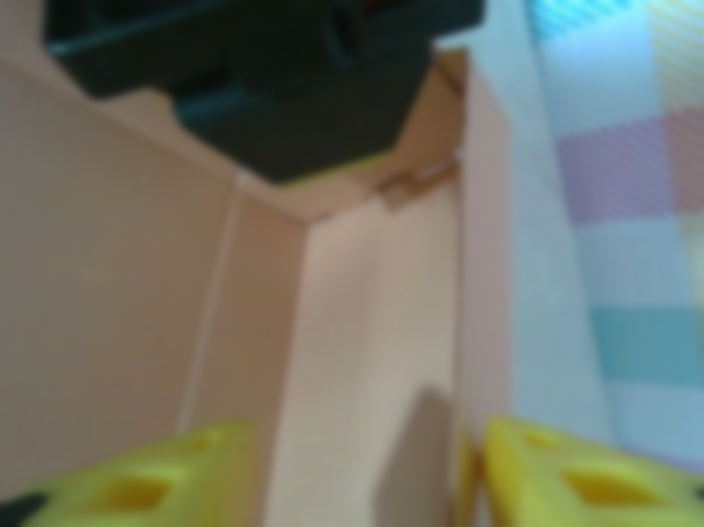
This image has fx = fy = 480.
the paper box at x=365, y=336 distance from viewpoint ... 0.177 metres
